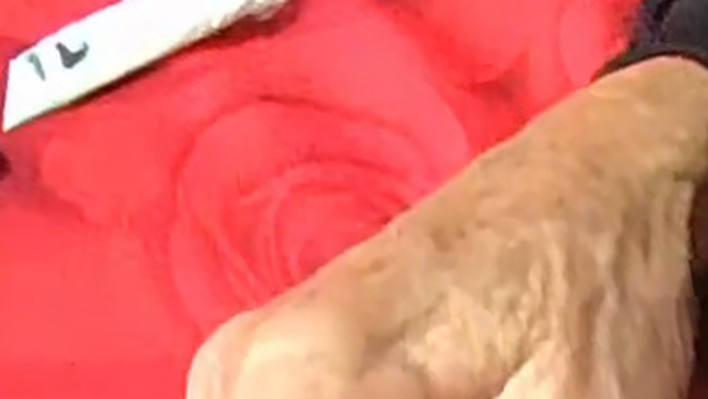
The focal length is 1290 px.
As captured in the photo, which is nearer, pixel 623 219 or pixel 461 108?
pixel 623 219

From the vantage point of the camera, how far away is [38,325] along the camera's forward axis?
28.6cm

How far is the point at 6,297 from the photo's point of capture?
0.287 m

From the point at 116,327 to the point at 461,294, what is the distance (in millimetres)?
119

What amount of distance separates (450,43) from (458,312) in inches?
5.75

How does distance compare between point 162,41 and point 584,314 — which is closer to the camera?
point 584,314

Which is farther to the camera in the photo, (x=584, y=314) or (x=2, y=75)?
(x=2, y=75)

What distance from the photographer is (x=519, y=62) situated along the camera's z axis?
1.053 feet

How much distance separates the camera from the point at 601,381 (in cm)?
18.5

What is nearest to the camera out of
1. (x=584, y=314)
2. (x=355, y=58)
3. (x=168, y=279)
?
(x=584, y=314)

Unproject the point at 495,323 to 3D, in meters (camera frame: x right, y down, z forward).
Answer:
(0.020, 0.018, 0.187)

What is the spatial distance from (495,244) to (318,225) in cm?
10.6

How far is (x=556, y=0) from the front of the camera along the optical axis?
331 mm

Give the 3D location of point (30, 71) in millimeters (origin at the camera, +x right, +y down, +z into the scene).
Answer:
(-79, -31, 313)

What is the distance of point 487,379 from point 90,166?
14.6cm

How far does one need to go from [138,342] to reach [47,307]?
2.3cm

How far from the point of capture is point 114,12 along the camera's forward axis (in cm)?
31.7

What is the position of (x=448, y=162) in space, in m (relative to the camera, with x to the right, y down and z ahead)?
(0.022, -0.009, 0.307)

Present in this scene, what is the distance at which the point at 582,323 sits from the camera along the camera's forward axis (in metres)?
0.188

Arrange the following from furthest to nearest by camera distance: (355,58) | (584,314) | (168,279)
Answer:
(355,58) > (168,279) > (584,314)

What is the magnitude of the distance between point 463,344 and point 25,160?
0.498ft

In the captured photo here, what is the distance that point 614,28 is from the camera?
32.7 centimetres

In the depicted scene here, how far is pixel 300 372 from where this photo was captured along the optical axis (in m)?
0.180
